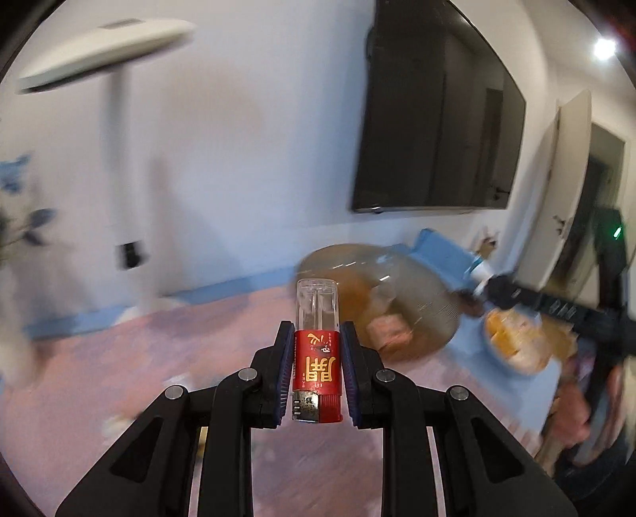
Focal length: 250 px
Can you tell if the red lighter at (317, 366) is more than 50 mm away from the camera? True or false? true
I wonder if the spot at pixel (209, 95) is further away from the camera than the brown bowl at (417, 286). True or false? false
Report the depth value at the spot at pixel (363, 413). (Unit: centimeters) 6.3 cm
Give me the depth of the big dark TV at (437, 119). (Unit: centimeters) 38.1 cm
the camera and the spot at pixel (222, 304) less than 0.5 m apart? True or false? true
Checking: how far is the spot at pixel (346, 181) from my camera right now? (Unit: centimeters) 47.9 cm
